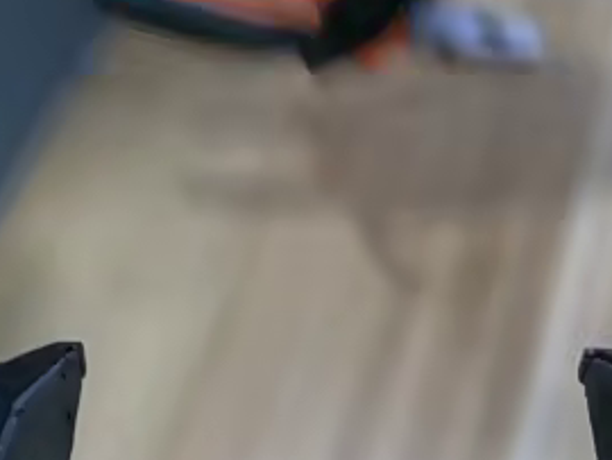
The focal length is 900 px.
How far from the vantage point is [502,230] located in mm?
338

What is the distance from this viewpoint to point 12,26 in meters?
0.39

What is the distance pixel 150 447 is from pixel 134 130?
0.498ft

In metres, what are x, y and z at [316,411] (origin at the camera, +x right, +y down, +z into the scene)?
(0.003, 0.063, 0.305)

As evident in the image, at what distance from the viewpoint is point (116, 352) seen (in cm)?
33.2

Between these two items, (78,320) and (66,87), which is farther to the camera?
(66,87)

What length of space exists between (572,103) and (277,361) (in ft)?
0.53

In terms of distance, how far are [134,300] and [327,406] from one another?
90mm

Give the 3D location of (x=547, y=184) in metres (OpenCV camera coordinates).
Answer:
(0.091, -0.017, 0.347)

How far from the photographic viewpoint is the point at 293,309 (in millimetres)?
331

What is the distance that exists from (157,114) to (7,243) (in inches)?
3.41

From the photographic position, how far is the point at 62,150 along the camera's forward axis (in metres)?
0.40

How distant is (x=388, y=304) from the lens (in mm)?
326

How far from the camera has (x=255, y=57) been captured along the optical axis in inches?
16.29

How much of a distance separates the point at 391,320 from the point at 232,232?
76 mm

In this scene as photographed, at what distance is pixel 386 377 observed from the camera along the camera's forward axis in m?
0.31

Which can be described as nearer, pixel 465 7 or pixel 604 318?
pixel 604 318

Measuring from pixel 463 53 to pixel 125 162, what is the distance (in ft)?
0.50

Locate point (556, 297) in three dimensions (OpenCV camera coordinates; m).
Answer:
(0.087, 0.024, 0.317)

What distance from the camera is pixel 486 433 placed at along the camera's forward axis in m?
0.29

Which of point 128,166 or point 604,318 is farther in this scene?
point 128,166
